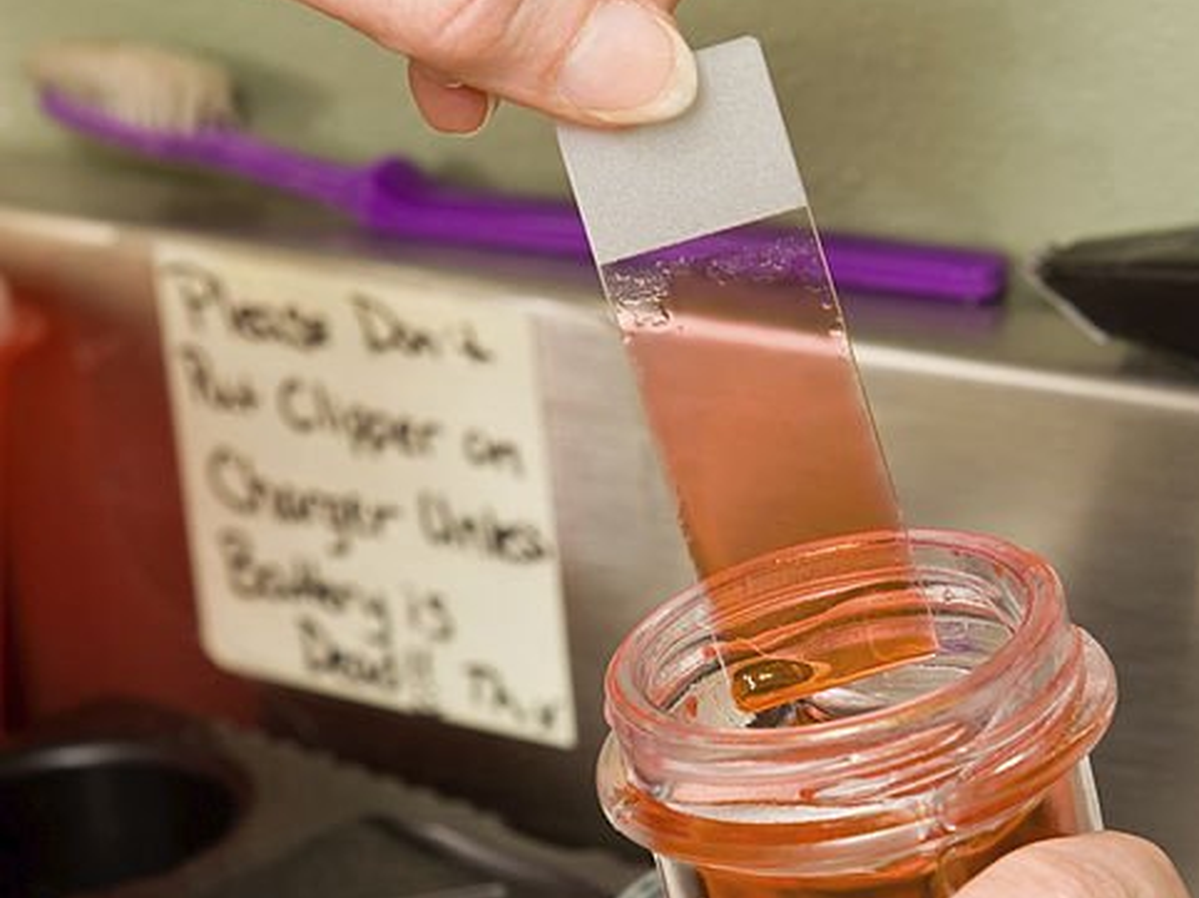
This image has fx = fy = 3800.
Say the depth of the purple brush near 399,190. In cm, please.
Answer:
63.8
Say the depth of the glass jar near 847,752. In cm, please.
Answer:
40.7
Say the depth of the handwritten sign near 366,486. In cm, please.
Answer:
64.4
Say the depth of the spot at pixel 406,456. In cm, please.
Answer:
63.7
Say the depth of the spot at pixel 322,859. In cm, please.
Answer:
58.7
